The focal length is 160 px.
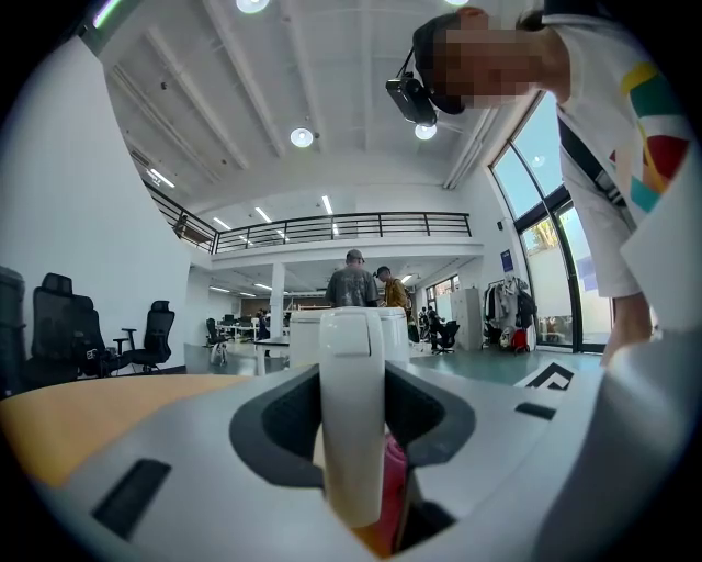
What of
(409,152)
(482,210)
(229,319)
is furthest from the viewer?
(229,319)

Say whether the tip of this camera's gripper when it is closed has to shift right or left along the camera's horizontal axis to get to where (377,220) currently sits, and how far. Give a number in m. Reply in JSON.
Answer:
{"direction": "right", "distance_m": 0.769}

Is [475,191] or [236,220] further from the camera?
[236,220]

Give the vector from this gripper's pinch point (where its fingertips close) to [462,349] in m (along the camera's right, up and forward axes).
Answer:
(3.178, -1.877, 3.856)

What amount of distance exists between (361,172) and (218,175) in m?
5.482

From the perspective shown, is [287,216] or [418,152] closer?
[418,152]

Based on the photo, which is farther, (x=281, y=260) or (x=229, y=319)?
(x=229, y=319)

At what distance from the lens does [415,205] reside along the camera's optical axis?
449.9 cm

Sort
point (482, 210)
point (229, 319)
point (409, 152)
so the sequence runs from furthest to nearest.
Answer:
point (229, 319), point (409, 152), point (482, 210)

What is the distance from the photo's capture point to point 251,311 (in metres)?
7.788

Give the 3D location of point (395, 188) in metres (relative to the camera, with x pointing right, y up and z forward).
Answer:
(1.447, 2.953, 4.738)

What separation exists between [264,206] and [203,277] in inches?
146.99

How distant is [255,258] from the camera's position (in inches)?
161.18

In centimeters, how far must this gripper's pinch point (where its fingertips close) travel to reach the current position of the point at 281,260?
432.9

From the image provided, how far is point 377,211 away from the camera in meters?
4.623

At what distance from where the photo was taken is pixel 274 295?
3.824 meters

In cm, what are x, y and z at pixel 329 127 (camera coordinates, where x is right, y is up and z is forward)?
(-61.2, 471.1, 397.4)

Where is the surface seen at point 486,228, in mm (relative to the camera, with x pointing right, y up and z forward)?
(3552, 1369, 3478)

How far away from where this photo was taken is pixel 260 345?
147.6cm

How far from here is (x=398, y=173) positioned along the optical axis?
4.650 metres

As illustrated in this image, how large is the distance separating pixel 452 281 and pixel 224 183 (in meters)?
9.421

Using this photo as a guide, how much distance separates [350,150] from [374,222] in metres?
2.816

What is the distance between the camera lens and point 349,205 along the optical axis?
6.567m

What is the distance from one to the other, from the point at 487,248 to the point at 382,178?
3692 millimetres

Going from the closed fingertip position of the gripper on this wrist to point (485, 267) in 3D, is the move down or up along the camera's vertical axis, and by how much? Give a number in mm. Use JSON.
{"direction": "up", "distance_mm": 428}

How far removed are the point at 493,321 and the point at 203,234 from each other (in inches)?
316.73

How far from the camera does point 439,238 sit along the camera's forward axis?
3850 millimetres
